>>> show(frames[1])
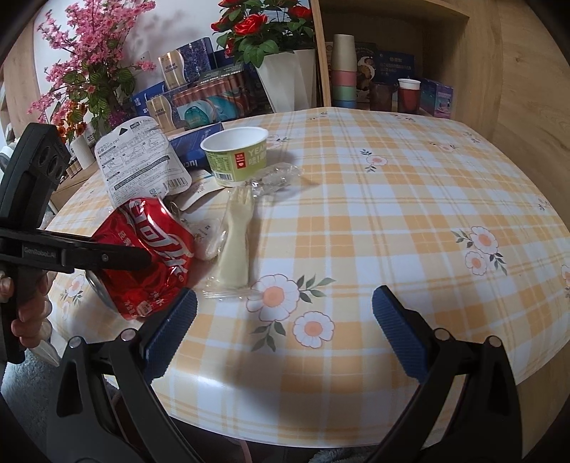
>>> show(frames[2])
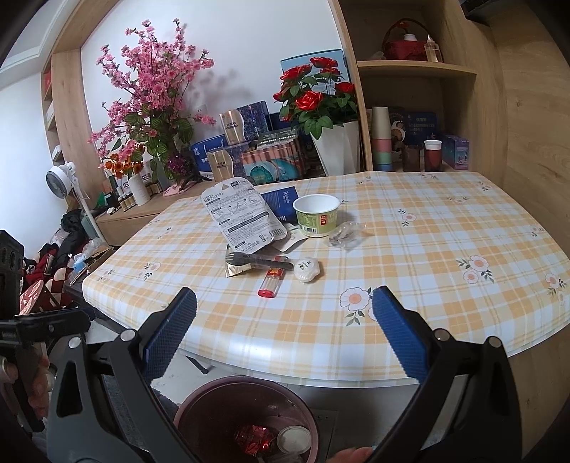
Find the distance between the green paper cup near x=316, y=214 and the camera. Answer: 37 cm
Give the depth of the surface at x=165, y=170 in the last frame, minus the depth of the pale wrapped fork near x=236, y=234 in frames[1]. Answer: 91 cm
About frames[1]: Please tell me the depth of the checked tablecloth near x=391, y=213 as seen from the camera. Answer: 20 cm
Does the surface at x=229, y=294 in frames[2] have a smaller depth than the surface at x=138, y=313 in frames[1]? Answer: no
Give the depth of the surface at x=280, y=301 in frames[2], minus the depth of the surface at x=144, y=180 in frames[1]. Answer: 7 cm
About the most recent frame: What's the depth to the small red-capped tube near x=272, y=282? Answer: 32 cm
